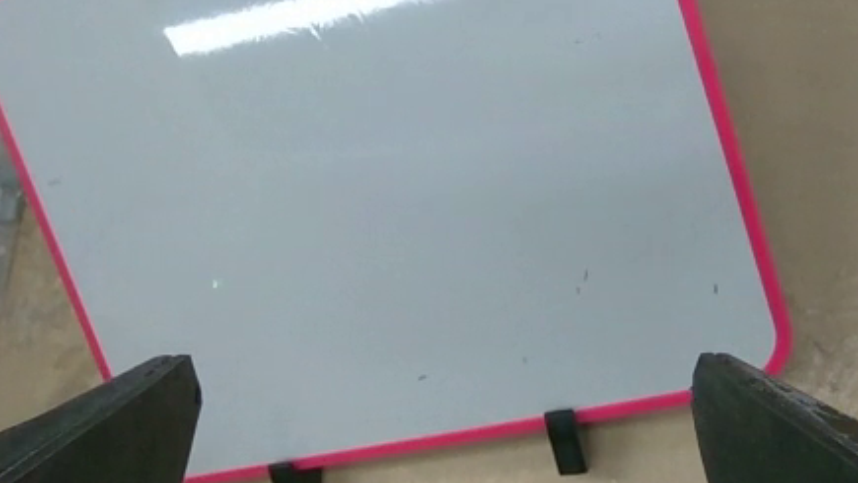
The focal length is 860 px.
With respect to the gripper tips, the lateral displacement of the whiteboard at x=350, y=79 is 4.1 cm to the left.
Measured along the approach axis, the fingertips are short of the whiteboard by 22.0 cm.
